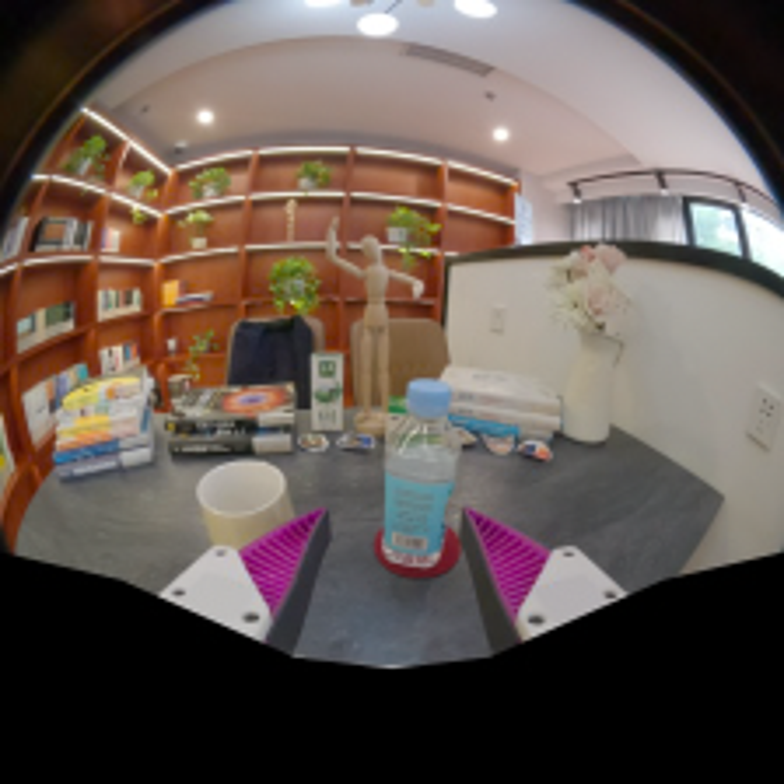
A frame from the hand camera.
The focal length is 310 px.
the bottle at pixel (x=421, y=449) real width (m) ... 0.04
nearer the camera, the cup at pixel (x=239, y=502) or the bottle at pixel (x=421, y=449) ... bottle
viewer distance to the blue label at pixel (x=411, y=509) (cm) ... 20
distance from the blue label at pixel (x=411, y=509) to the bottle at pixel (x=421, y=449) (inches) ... 2
